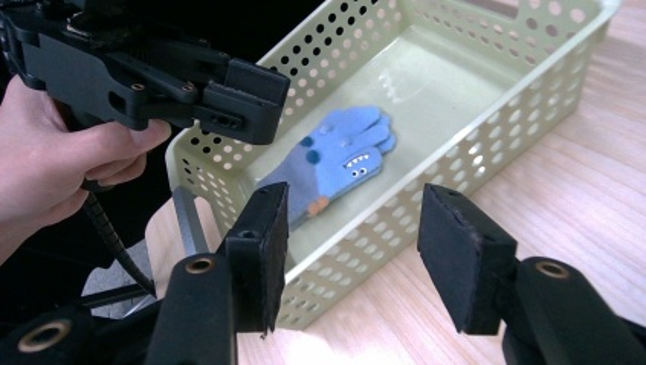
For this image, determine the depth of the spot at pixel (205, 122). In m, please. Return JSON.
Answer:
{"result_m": 0.171}
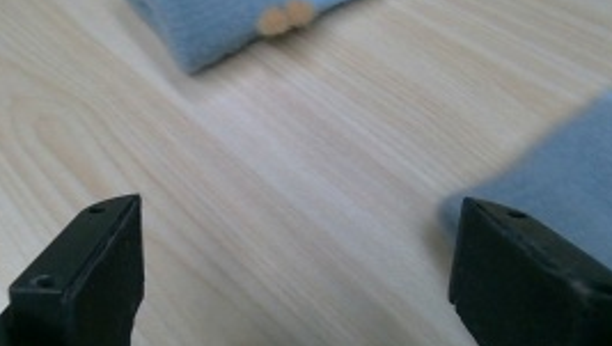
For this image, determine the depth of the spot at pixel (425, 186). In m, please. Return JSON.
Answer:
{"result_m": 0.148}
